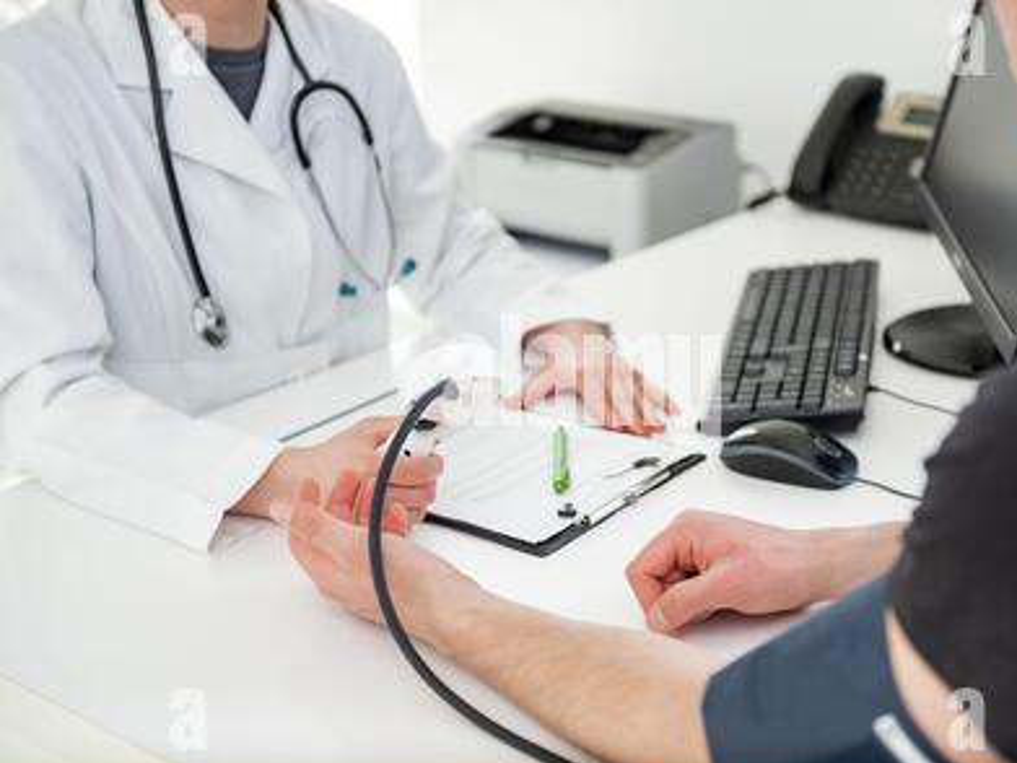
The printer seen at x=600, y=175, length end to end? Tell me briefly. I'd say 1.5 feet.
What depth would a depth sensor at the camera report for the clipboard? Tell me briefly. The clipboard sits about 6.6 feet away.
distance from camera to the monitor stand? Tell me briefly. Roughly 7.8 feet.
